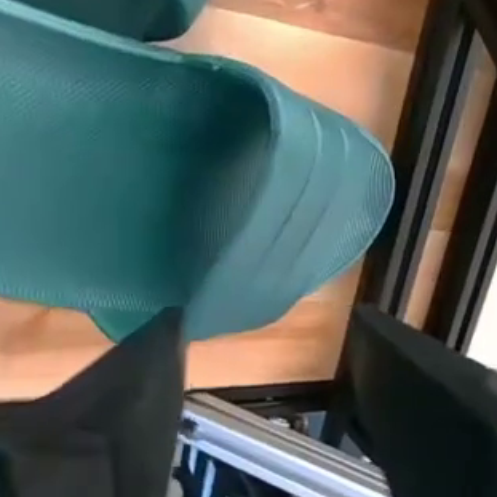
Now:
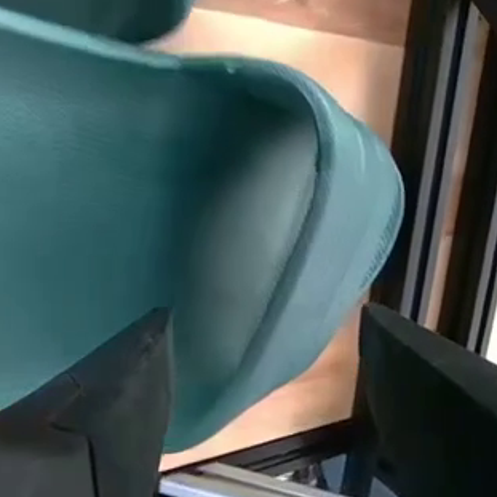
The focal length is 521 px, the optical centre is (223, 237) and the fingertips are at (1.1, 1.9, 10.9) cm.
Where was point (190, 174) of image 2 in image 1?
[190, 150]
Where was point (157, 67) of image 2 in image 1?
[165, 61]
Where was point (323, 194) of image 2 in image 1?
[266, 176]
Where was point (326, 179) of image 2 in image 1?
[270, 165]
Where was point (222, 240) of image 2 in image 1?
[220, 205]
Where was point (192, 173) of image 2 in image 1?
[191, 149]
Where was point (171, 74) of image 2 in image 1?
[176, 67]
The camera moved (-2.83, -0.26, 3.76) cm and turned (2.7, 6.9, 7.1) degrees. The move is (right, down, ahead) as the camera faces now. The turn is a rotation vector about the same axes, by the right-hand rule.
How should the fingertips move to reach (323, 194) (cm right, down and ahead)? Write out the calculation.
In image 1: (266, 176)
Lens distortion: small
Corrected for the turn = (266, 176) rotated by (-2.7, -6.9, -7.1) degrees = (197, 200)
Disparity in x = 197 - 323 = -126 px
Pixels from centre = 197 - 223 = -26 px
Depth = (focal length * move right - pixels from centre * move ahead) / disparity = (521 * (-2.83) - (-26) * 3.76) / (-126) = (-1474.43 - (-97.76)) / (-126) = -1376.67 / (-126) = 10.9 cm
Right of the camera = (x - centre x) * depth / focal length = (323 - 223) * 10.9 / 521 = 2.1 cm
Down from the camera = (y - centre y) * depth / focal length = (194 - 237) * 10.9 / 521 = -0.9 cm
From the fingertips = (right, down, depth) - fingertips = (2.1, -0.9, 10.9) - (1.1, 1.9, 10.9) = (1.0, -2.8, 0.0) cm
Would the fingertips close on that exact spot? no
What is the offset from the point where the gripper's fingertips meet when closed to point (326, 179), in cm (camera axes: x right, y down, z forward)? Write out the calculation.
In image 1: (270, 165)
Lens distortion: small
Corrected for the turn = (270, 165) rotated by (-2.7, -6.9, -7.1) degrees = (200, 189)
Disparity in x = 200 - 326 = -126 px
Pixels from centre = 200 - 223 = -23 px
Depth = (focal length * move right - pixels from centre * move ahead) / disparity = (521 * (-2.83) - (-23) * 3.76) / (-126) = (-1474.43 - (-86.48)) / (-126) = -1387.95 / (-126) = 11.0 cm
Right of the camera = (x - centre x) * depth / focal length = (326 - 223) * 11.0 / 521 = 2.2 cm
Down from the camera = (y - centre y) * depth / focal length = (179 - 237) * 11.0 / 521 = -1.2 cm
From the fingertips = (right, down, depth) - fingertips = (2.2, -1.2, 11.0) - (1.1, 1.9, 10.9) = (1.1, -3.1, 0.1) cm
Would the fingertips close on that exact spot? no
